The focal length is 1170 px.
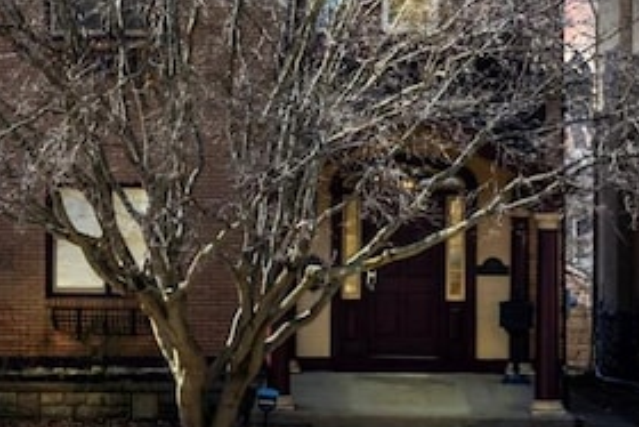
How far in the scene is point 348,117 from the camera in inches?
379

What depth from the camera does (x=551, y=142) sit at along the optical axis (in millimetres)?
10855

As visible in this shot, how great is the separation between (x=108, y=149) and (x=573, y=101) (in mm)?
5759

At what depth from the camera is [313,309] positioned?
11039 mm

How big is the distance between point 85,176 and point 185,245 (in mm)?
1120

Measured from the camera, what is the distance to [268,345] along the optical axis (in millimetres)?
11009

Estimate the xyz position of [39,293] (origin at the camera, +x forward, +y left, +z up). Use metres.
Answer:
(15.05, 3.59, -1.02)

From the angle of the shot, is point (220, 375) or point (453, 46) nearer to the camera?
point (453, 46)

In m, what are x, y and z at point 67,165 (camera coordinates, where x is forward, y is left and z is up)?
(9.81, 2.13, 0.40)

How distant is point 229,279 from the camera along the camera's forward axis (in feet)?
48.6

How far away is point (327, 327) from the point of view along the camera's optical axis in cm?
1514

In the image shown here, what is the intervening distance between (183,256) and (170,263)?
0.59 meters

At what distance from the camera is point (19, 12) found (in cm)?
997

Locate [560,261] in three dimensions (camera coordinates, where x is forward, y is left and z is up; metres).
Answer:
(13.44, -2.70, -0.53)

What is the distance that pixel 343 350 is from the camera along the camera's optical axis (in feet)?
49.7

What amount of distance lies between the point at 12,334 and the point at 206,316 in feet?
8.31

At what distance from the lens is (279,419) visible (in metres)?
12.8

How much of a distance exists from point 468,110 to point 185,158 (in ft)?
8.38

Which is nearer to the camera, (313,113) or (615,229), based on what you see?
(313,113)

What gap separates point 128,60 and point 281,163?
2.16 m

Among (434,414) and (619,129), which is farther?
(434,414)

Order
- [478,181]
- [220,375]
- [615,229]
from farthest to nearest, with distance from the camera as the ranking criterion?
[615,229], [478,181], [220,375]

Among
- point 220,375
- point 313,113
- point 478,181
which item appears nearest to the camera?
point 313,113
